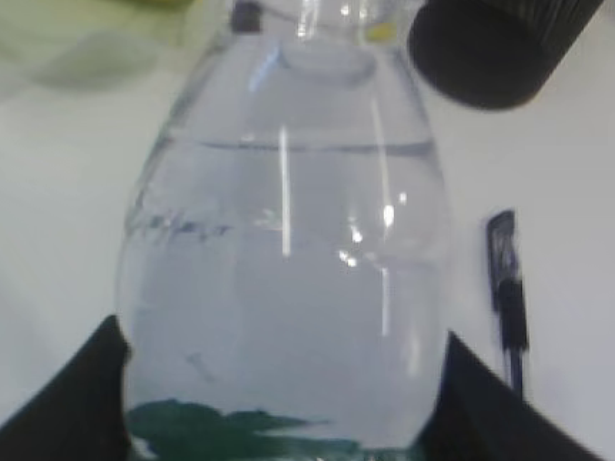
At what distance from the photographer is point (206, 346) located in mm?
96

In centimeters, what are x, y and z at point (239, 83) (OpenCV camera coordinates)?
(-1.0, -2.1, 9.9)

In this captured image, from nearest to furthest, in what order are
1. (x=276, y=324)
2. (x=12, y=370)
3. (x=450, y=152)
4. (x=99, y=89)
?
(x=276, y=324), (x=12, y=370), (x=99, y=89), (x=450, y=152)

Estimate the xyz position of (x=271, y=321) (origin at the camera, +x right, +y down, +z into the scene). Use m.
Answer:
(-0.005, 0.012, 0.095)

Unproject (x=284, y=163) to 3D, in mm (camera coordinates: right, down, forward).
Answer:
(-3, -9, 98)

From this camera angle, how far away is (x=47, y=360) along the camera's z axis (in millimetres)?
264

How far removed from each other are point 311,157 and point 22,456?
0.052 m

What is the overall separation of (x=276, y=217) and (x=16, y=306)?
0.209 metres

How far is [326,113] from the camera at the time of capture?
3.89 inches

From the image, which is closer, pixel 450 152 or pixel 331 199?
pixel 331 199

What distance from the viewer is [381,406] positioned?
0.321 feet

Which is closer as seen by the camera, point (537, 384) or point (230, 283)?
point (230, 283)

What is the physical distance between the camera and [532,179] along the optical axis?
36.1 centimetres

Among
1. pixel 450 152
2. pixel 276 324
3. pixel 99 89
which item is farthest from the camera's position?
pixel 450 152

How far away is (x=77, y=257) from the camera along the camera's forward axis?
0.287m

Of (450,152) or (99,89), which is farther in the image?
(450,152)

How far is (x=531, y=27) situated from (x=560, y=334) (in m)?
0.142

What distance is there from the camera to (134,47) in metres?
0.348

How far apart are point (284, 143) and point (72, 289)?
20.6cm

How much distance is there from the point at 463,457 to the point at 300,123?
0.048 meters

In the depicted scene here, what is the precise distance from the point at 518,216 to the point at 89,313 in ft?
0.670

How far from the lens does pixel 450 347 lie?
0.109m

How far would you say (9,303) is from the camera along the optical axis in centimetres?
27.2
